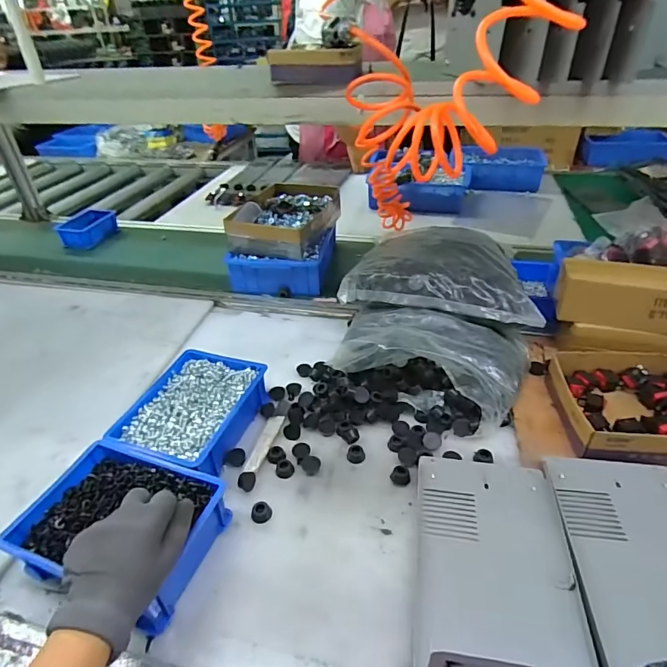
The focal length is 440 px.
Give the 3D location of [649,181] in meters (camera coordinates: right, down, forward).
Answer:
(0.884, -0.425, 1.227)

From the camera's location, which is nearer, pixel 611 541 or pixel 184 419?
pixel 611 541

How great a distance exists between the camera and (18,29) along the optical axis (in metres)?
0.771

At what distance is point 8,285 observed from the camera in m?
1.037

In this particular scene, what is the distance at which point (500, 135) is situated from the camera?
4.840ft

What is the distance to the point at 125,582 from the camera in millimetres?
374

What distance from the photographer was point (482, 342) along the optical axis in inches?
26.14

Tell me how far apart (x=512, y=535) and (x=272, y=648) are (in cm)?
27.6

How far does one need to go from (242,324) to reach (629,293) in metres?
0.661

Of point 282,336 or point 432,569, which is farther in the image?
point 282,336

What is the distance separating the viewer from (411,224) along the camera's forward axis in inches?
45.50

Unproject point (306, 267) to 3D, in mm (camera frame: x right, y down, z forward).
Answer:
(-54, -134, 886)

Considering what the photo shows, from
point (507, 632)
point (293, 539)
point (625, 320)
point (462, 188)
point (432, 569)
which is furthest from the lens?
point (462, 188)

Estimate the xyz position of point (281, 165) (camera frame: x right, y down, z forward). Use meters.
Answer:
(-0.206, -0.665, 1.740)

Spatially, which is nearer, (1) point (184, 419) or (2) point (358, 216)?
(1) point (184, 419)

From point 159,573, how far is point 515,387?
0.500m

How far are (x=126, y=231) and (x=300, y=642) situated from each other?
3.870ft

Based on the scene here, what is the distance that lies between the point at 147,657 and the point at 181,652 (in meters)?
0.034

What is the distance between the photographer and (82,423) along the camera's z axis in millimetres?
672

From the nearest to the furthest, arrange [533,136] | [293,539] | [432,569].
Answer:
[432,569]
[293,539]
[533,136]

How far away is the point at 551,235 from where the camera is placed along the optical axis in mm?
1097

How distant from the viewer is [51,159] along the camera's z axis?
80.41 inches

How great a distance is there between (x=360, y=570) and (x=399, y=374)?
0.941ft
